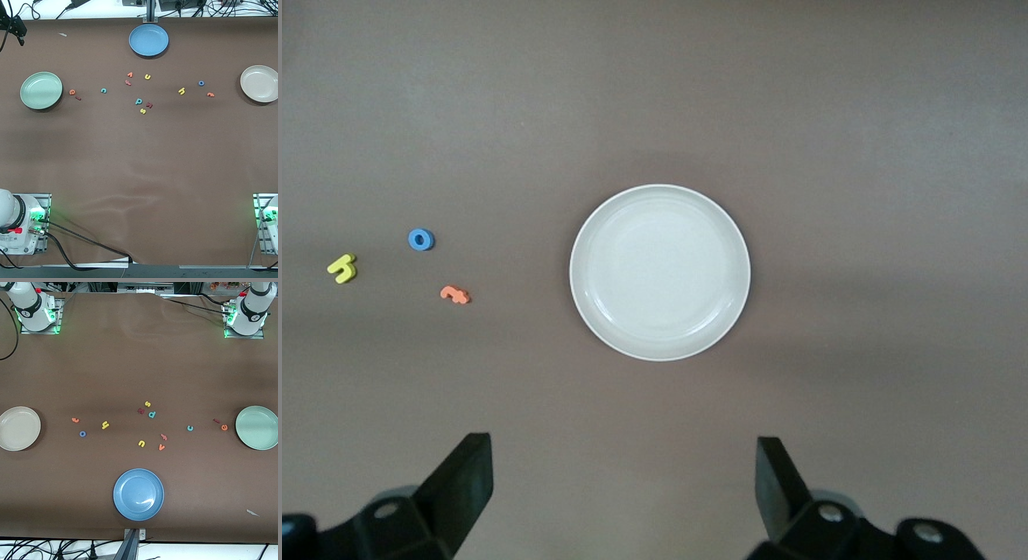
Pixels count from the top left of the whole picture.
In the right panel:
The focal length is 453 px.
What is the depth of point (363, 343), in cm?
55.0
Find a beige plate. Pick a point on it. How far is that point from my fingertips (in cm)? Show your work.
Where the fingertips would meet: at (627, 446), depth ≈ 16.4 cm
Beige plate: at (660, 272), depth ≈ 51.5 cm
Forward = object depth - fingertip depth = 51.5 - 16.4 = 35.1 cm
Right of the fingertips ≈ 1.3 cm
Down from the fingertips ≈ -7.0 cm
Distance = sqrt(forward^2 + right^2 + down^2) = sqrt(35.1^2 + 1.3^2 + (-7.0)^2) = 35.8 cm
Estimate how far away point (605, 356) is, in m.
0.544
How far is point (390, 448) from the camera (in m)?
0.583
